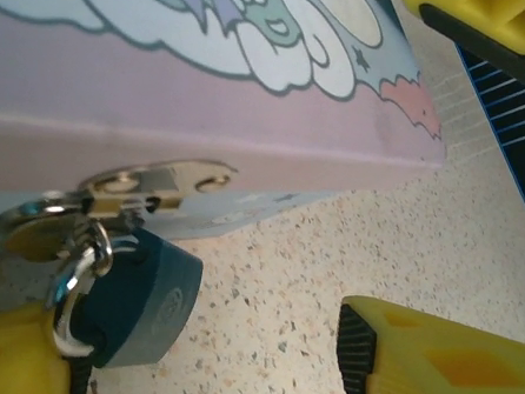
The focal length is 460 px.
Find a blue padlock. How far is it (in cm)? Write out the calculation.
Location: (134, 311)
Endpoints: (95, 366), (178, 248)
Apparent size = √((178 − 95)² + (366 − 248)²) = 144 px
Real size ≈ 2.5 cm
Distance from the camera = focal length × real size ÷ apparent size = 460 × 2.5 ÷ 144 = 8.0 cm
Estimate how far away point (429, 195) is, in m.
0.305
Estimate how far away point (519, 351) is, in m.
0.067
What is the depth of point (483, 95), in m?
0.602
